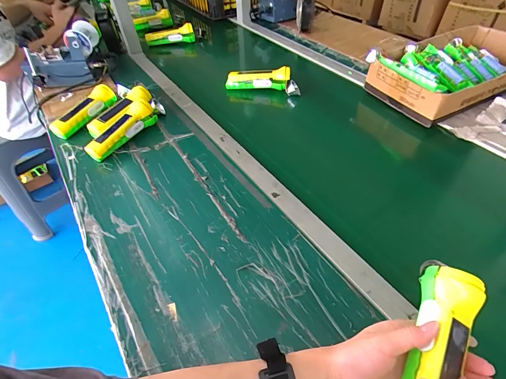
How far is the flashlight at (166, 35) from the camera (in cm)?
94.3
